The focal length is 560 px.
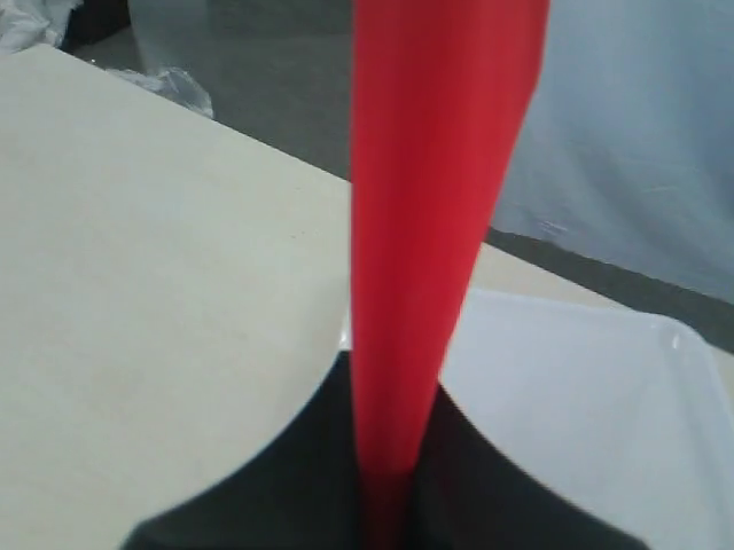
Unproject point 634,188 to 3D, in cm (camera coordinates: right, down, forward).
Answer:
(48.5, -11.5, 102.6)

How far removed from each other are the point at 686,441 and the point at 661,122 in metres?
0.714

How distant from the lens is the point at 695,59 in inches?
33.48

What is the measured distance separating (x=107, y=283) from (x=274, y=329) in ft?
0.442

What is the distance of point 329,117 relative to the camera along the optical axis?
2.178 meters

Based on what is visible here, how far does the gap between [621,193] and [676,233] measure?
0.385ft

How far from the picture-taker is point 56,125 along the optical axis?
58.3 centimetres

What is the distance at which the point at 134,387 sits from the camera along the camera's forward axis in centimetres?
36.6

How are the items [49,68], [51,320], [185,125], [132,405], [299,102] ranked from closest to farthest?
1. [132,405]
2. [51,320]
3. [185,125]
4. [49,68]
5. [299,102]

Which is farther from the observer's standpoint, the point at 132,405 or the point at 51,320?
the point at 51,320

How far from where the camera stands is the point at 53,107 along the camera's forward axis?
0.610 m

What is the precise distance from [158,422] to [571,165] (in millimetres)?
935

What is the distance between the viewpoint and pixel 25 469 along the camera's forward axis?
32.1 cm

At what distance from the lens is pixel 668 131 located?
0.934 meters

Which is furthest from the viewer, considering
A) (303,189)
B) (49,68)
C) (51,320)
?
(49,68)

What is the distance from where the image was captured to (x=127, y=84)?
2.172 ft

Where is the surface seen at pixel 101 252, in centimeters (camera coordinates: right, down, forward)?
(-21.0, 0.0, 45.2)

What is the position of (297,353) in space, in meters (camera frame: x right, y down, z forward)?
(-0.047, 0.071, 0.395)

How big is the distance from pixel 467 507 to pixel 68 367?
1.230 feet

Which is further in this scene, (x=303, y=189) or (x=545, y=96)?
(x=545, y=96)

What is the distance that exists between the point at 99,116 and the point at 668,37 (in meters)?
0.800

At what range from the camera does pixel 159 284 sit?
0.433 metres

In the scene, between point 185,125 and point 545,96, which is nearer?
point 185,125
